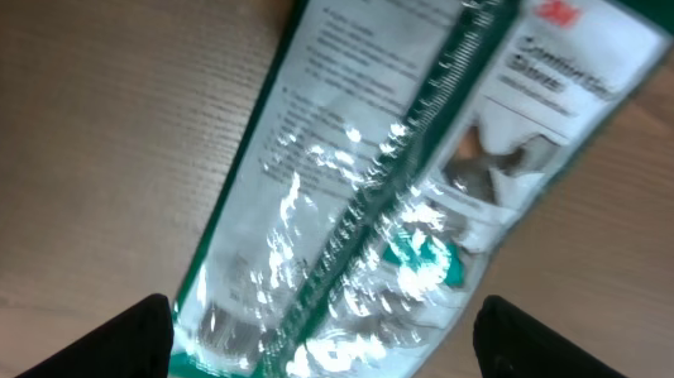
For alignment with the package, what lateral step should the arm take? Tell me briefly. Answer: 55 millimeters to the right, more or less.
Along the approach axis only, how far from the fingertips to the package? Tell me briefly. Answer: 86 millimeters in the pointing direction.
